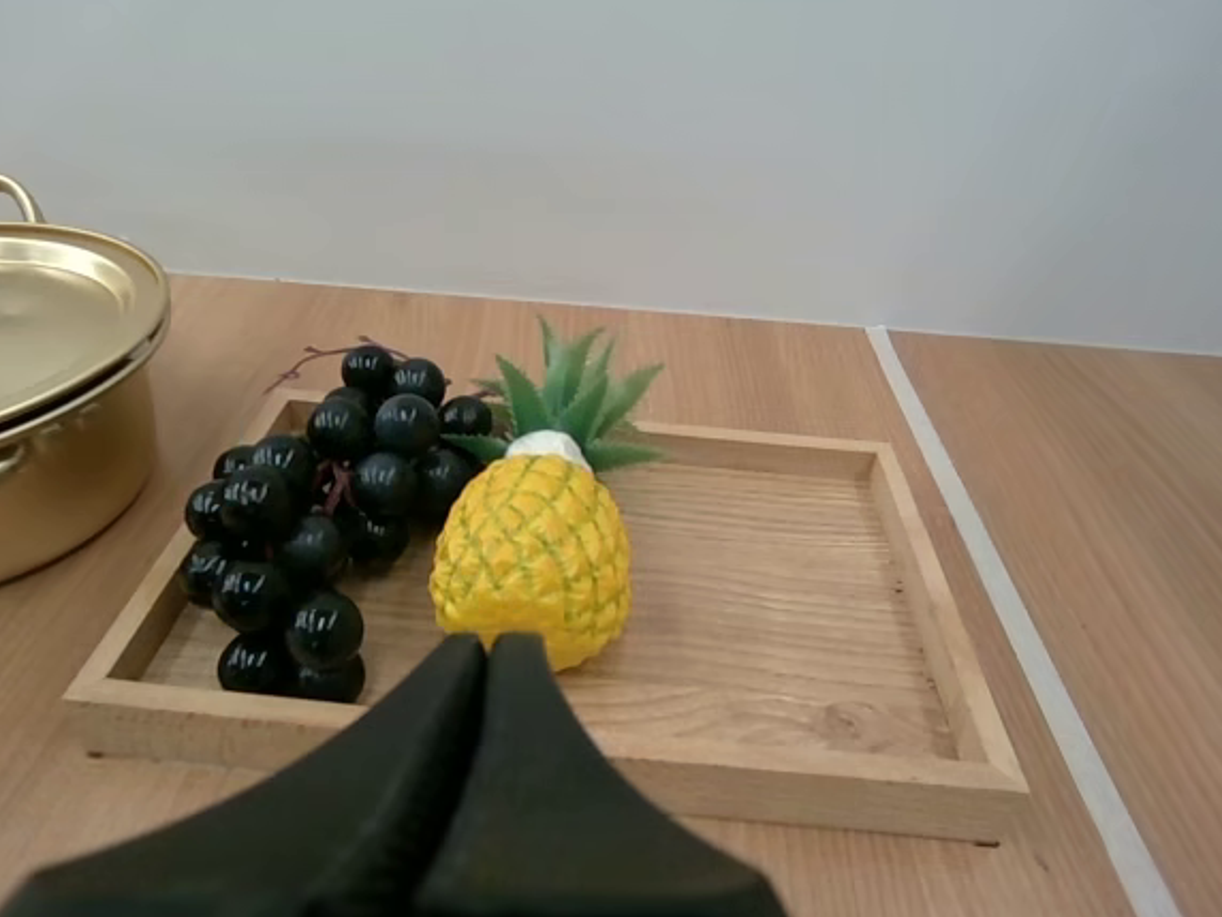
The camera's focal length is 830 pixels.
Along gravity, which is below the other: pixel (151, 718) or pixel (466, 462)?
pixel (151, 718)
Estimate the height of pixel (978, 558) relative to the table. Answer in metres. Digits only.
0.000
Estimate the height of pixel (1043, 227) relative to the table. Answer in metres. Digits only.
0.067
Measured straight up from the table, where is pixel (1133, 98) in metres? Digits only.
0.134
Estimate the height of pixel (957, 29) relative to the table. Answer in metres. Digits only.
0.159
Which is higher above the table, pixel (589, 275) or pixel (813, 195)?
pixel (813, 195)
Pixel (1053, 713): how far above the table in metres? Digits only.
0.000
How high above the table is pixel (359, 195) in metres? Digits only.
0.055
